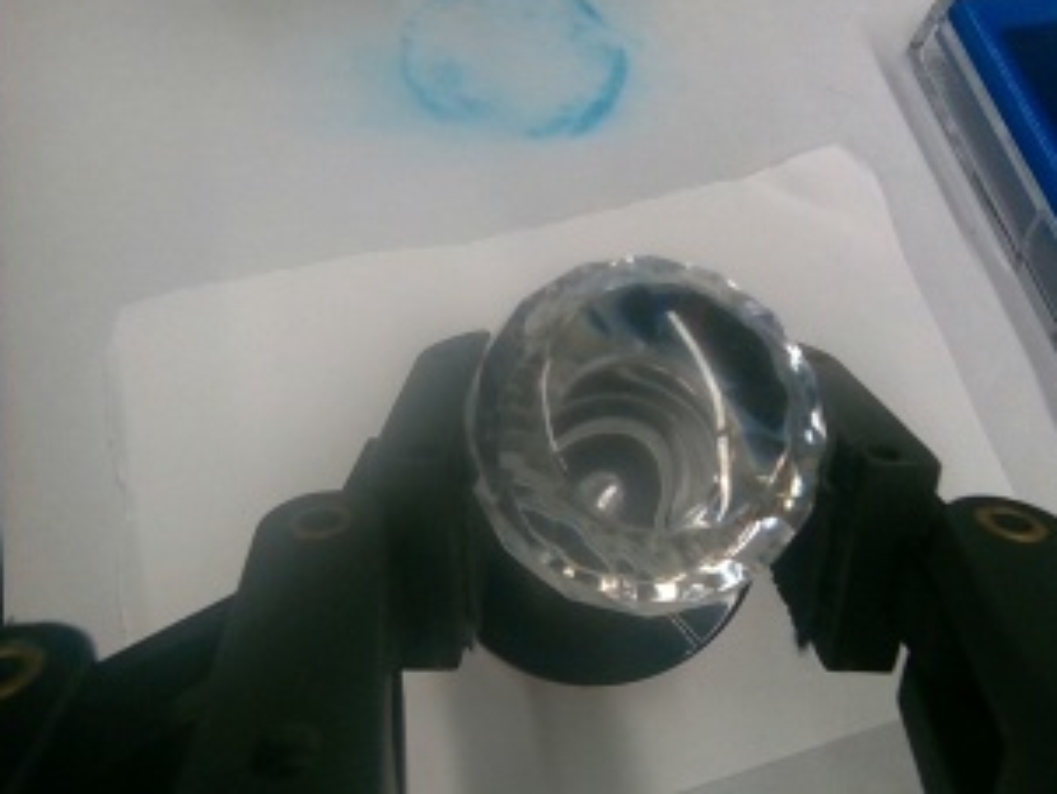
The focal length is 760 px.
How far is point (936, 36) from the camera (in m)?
0.158
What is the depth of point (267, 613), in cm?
6.2
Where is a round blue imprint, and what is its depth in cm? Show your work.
Location: (512, 50)
Opposite edges: (404, 52), (624, 52)
Apparent span = 624 - 404 = 220 px
Physical span ≈ 4.7 cm
Depth = focal length · physical span / apparent span = 760 · 4.7 / 220 = 16.2 cm
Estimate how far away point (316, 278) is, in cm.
14.3
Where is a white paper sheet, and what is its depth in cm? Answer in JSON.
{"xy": [257, 362], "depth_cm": 13.7}
